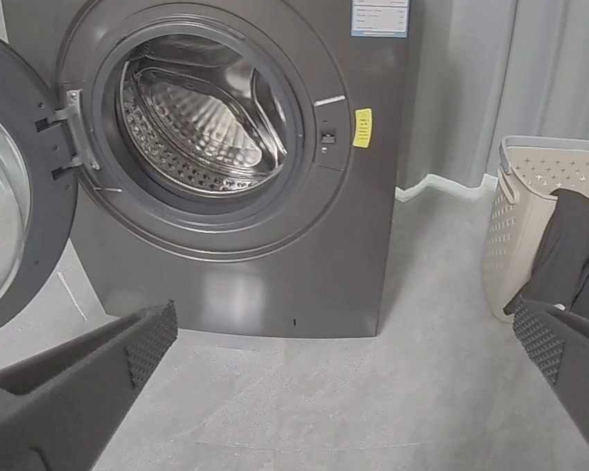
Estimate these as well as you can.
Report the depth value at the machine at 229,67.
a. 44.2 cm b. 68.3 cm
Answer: b.
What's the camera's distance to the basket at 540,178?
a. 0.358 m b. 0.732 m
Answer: b.
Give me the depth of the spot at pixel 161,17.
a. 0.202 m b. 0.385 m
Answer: b.
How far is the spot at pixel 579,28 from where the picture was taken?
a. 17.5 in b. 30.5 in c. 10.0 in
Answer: b.
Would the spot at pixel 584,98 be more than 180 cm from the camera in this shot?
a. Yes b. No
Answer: b.
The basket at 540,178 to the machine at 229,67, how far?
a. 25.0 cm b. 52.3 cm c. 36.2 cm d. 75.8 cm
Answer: d.
